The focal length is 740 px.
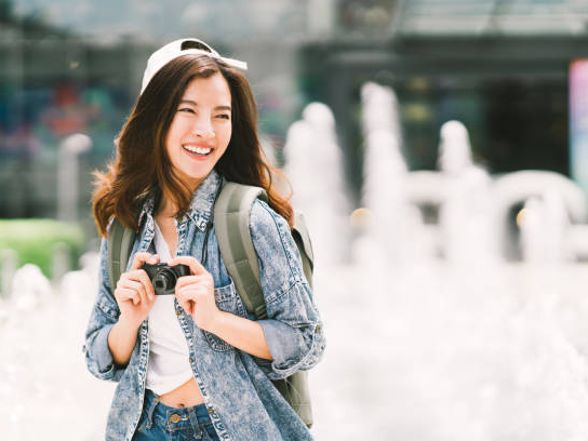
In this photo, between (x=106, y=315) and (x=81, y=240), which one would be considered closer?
(x=106, y=315)

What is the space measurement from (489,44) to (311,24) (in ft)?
13.8

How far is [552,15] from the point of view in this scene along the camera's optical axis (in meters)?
15.8

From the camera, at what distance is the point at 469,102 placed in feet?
59.4

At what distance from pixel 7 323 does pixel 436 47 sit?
15.0 m

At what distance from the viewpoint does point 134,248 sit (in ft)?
5.10

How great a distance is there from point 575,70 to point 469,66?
250 cm

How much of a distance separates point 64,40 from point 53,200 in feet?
12.7

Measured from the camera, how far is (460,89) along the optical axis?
18.0 m

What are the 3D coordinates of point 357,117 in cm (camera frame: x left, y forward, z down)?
(-154, 1804, -251)

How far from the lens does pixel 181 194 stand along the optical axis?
5.01 ft

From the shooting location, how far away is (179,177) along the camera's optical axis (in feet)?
5.07

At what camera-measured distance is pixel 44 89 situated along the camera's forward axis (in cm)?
1818

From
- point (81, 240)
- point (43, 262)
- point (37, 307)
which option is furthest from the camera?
point (81, 240)

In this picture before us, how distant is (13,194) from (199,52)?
696 inches

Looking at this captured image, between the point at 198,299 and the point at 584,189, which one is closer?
the point at 198,299

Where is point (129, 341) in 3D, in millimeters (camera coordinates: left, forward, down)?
(329, 1484, 241)

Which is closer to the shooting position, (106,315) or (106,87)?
(106,315)

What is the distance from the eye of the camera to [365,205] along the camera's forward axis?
17.3m

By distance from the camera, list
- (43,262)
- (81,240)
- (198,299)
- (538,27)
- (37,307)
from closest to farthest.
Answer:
(198,299), (37,307), (43,262), (81,240), (538,27)

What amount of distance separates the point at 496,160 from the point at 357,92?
371 cm

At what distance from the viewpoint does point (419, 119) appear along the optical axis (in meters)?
17.9

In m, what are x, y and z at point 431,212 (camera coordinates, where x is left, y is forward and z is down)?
(-3.06, 16.48, -0.18)
